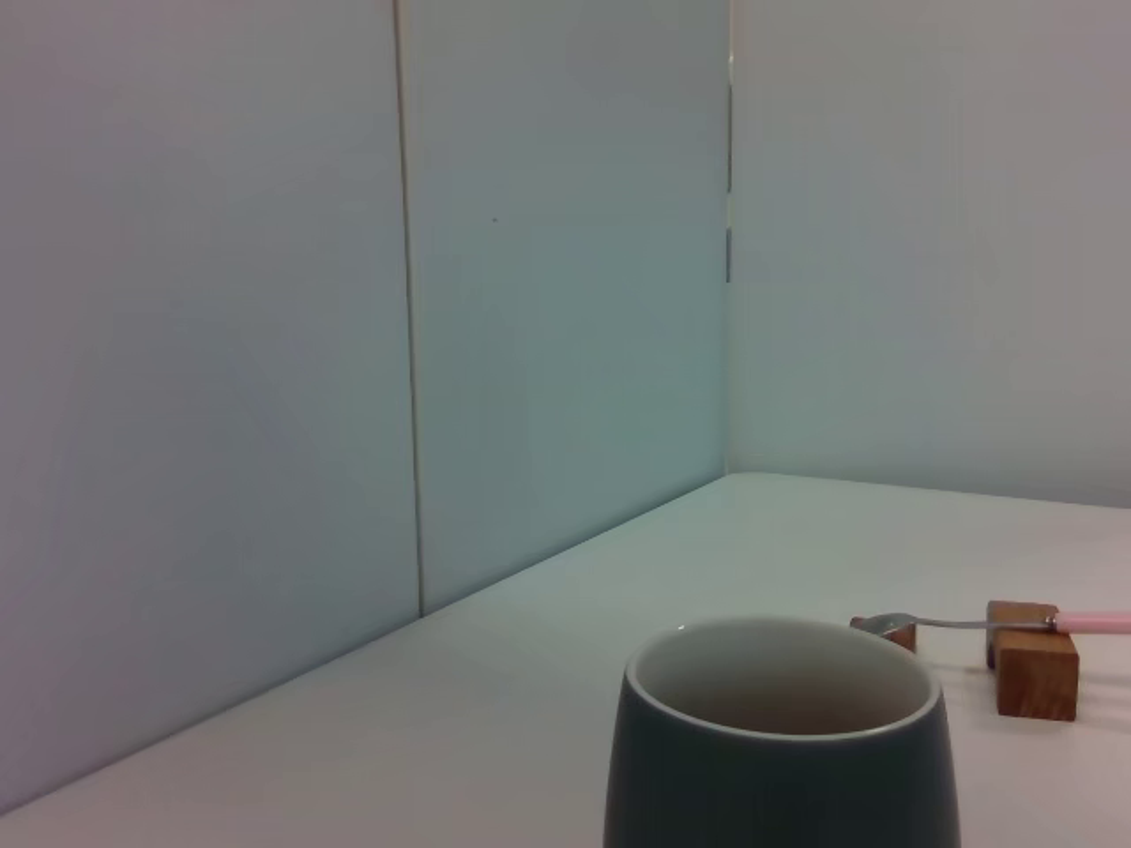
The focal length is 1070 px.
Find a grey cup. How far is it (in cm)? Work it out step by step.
Pixel: (781, 739)
Edges: (614, 732), (948, 732)
Apparent size = 948 - 614 = 334 px
Actual size ≈ 8.1 cm
Depth = focal length * actual size / apparent size = 1070 * 8.1 / 334 = 25.9 cm
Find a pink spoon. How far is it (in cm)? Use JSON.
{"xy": [990, 622], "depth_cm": 47.7}
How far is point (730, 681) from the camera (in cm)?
31.0
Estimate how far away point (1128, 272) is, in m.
0.75
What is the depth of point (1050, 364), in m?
0.78
